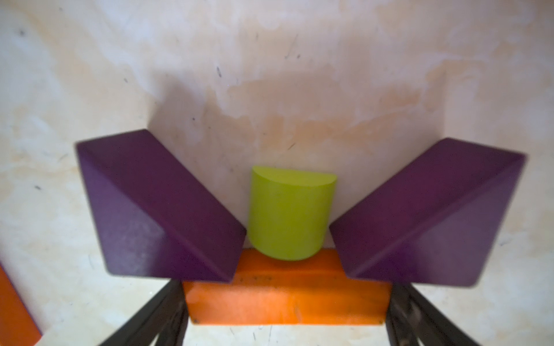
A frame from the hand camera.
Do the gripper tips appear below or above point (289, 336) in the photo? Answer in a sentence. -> In the photo, the gripper tips are above point (289, 336).
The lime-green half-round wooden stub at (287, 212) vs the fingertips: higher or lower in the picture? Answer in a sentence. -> The lime-green half-round wooden stub at (287, 212) is higher in the picture.
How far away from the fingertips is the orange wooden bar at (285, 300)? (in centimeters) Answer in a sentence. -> Right now, the orange wooden bar at (285, 300) is 1.4 centimeters from the gripper tips.
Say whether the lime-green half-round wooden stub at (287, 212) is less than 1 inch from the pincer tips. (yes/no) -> No
